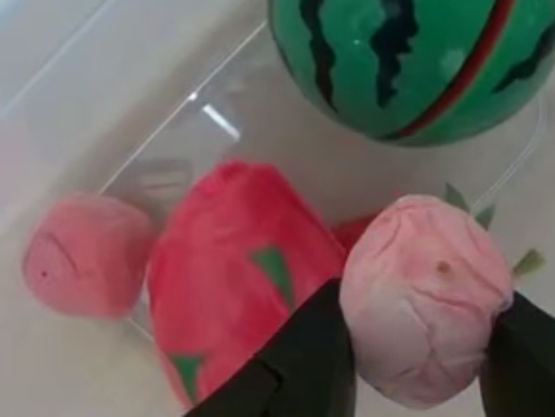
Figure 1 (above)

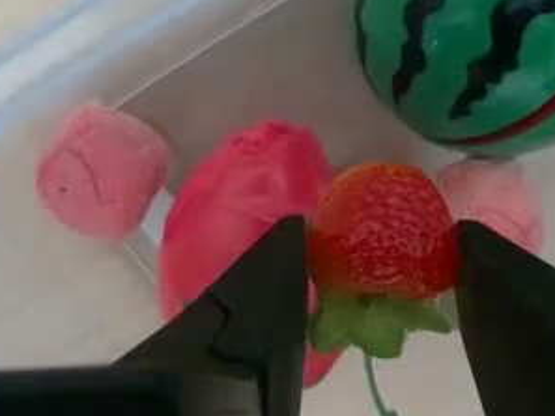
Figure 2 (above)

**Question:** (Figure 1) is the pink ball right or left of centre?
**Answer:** Right

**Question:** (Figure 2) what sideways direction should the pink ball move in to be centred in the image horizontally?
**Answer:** Right

